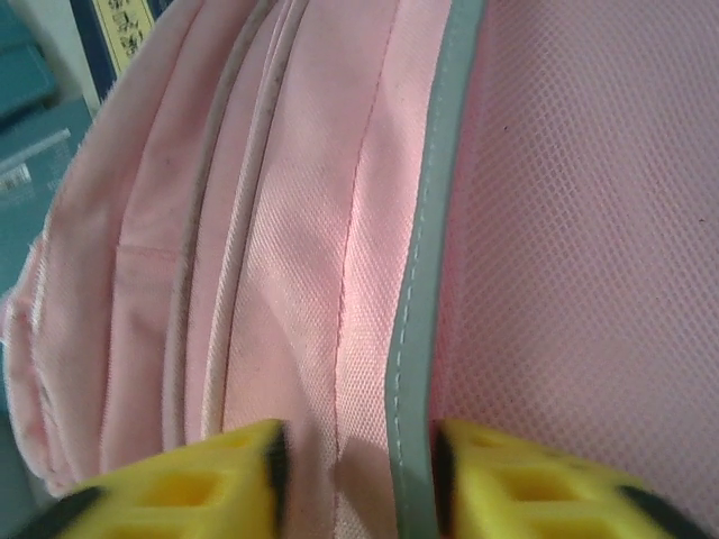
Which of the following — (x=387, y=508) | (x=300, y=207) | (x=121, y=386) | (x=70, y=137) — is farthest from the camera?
(x=70, y=137)

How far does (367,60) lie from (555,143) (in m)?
0.050

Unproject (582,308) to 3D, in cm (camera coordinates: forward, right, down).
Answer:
(8.4, 4.2, 0.6)

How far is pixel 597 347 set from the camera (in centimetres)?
8.2

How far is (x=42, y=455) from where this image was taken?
13.4 centimetres

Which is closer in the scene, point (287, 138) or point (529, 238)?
point (529, 238)

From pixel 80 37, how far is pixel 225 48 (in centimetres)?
17.1

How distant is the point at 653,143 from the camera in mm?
89

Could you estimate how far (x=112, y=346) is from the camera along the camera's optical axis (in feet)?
0.432

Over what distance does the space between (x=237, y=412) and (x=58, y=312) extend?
2.77 inches

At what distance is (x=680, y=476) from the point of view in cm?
7.8

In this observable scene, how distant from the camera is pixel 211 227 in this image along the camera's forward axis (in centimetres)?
12.7

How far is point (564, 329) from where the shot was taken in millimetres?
83

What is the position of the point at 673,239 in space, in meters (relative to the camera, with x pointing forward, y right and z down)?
(0.085, 0.061, -0.007)

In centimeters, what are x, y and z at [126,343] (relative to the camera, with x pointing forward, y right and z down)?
(13.2, -7.0, 2.1)

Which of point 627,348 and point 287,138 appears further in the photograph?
point 287,138

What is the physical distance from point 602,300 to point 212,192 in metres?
0.106

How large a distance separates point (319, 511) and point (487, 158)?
0.080 meters

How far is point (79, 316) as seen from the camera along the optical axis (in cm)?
13.1

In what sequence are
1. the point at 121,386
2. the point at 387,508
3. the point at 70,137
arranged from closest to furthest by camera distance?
the point at 387,508 → the point at 121,386 → the point at 70,137

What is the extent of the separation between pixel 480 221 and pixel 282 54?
0.075 meters

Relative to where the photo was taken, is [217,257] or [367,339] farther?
[217,257]

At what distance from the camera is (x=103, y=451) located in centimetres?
12.4
